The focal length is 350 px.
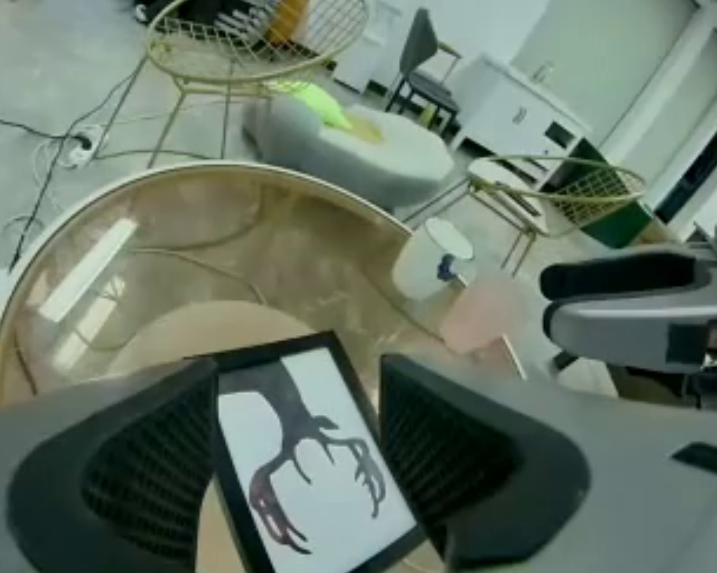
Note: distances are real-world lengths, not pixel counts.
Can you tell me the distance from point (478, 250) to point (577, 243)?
1523 millimetres

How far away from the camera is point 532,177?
298.7 cm

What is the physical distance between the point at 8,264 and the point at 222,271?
0.493 metres

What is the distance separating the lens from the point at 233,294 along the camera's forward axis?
58.8 centimetres

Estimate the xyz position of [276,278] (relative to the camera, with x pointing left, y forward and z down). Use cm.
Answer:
(13.9, 60.3, -1.1)

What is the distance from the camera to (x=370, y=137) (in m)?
1.437

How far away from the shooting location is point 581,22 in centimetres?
230.2

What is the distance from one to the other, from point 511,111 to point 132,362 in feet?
9.431

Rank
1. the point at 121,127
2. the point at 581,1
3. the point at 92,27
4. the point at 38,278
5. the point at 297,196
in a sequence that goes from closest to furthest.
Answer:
the point at 38,278 < the point at 297,196 < the point at 121,127 < the point at 92,27 < the point at 581,1

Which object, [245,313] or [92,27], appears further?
[92,27]

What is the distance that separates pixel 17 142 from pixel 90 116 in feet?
0.943

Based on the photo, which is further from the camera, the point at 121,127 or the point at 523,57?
the point at 523,57

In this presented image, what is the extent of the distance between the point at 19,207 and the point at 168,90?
0.917 m

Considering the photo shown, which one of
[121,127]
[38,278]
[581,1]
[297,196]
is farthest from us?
[581,1]

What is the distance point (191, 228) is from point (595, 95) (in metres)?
3.794

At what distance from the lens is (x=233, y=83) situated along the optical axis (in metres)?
0.531

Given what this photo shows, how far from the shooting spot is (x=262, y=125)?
1.108 meters

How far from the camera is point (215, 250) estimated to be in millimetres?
508

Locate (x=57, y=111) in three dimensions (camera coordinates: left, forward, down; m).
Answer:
(0.983, 0.806, -0.528)

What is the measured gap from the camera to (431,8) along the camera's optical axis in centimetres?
221.4

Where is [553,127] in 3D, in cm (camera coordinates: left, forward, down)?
(-161.1, 254.9, -117.1)

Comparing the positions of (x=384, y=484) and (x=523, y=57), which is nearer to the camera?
(x=384, y=484)

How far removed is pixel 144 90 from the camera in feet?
3.686
